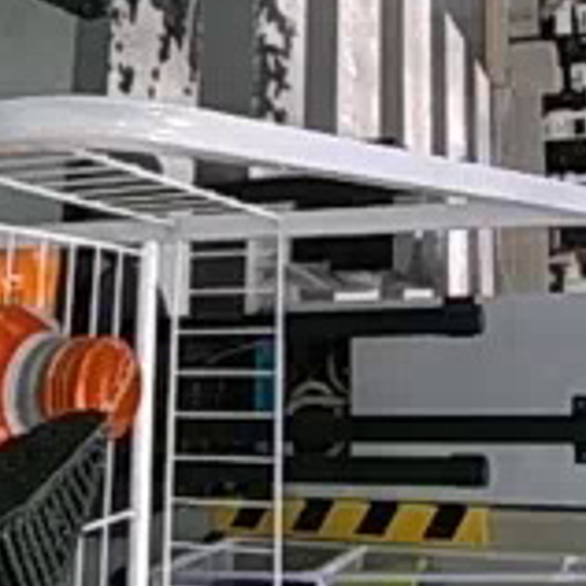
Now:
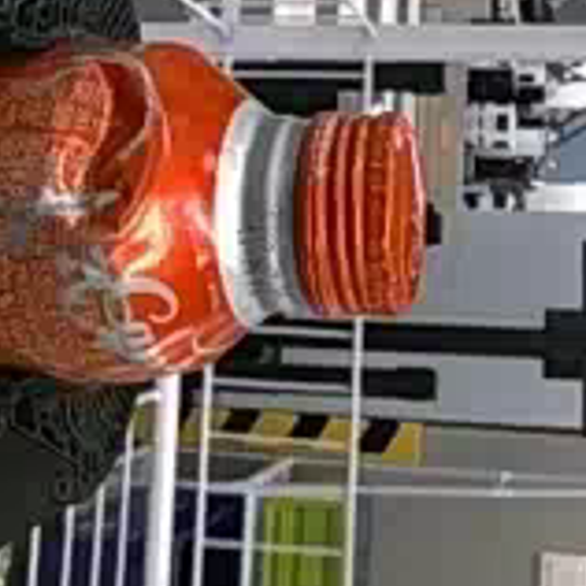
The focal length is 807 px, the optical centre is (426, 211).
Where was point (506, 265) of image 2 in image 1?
[553, 348]
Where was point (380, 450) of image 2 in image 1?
[449, 536]
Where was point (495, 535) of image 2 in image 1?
out of view
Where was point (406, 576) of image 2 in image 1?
out of view
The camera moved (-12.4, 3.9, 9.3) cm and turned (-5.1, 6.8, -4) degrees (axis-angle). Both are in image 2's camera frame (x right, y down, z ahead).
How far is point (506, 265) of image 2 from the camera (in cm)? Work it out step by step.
Match in image 1: (553, 348)
Lens distortion: small
Corrected for the turn = (553, 348) rotated by (5.1, -6.8, 4) degrees = (448, 279)
Disparity in x = 448 - 506 = -58 px
Pixels from centre = 448 - 426 = 22 px
Depth = (focal length * move right - pixels from centre * move ahead) / disparity = (807 * (-12.4) - 22 * 9.3) / (-58) = (-10006.8 - 204.6) / (-58) = -10211.4 / (-58) = 176.1 cm
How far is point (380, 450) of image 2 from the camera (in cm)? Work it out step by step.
Match in image 1: (449, 536)
Lens distortion: small
Corrected for the turn = (449, 536) rotated by (5.1, -6.8, 4) degrees = (334, 454)
Disparity in x = 334 - 380 = -46 px
Pixels from centre = 334 - 426 = -92 px
Depth = (focal length * move right - pixels from centre * move ahead) / disparity = (807 * (-12.4) - (-92) * 9.3) / (-46) = (-10006.8 - (-855.6)) / (-46) = -9151.2 / (-46) = 198.9 cm
